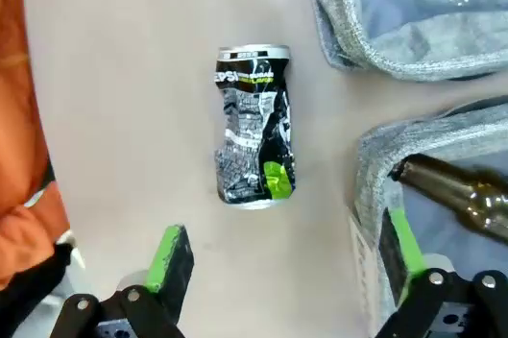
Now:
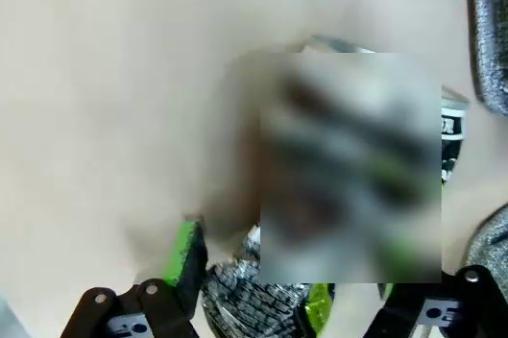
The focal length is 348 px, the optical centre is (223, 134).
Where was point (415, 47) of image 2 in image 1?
[290, 44]
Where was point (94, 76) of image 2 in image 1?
[150, 71]
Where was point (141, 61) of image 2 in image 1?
[171, 63]
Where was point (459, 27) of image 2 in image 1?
[312, 31]
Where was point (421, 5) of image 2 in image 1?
[290, 25]
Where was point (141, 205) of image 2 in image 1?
[169, 137]
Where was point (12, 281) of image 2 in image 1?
[83, 211]
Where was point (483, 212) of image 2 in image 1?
[358, 133]
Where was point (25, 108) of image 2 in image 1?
[113, 90]
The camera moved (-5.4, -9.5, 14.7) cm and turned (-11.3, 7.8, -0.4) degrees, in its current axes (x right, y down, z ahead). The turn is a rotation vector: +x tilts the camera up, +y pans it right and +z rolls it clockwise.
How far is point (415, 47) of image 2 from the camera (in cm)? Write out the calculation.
Same point in image 1: (290, 44)
Lens distortion: too large to triangulate
Estimated depth ≈ 11.6 cm
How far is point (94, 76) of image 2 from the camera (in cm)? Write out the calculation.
Same point in image 1: (150, 71)
Lens distortion: too large to triangulate
Estimated depth ≈ 14.0 cm
